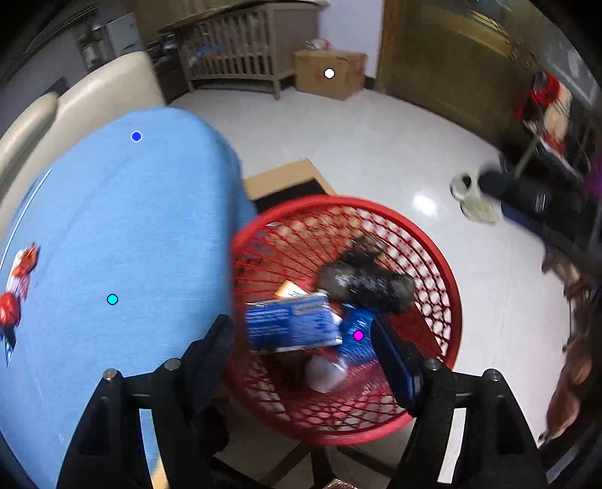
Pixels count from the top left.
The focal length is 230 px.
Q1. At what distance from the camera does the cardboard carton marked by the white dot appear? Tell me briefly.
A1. Its depth is about 1343 mm.

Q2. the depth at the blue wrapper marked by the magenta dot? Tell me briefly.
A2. It's roughly 248 mm from the lens.

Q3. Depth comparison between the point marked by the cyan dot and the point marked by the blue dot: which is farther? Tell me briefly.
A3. The point marked by the blue dot, I'd say.

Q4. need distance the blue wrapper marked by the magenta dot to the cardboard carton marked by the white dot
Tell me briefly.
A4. It comes to 1858 mm.

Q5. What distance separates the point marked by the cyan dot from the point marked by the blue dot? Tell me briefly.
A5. About 305 mm apart.

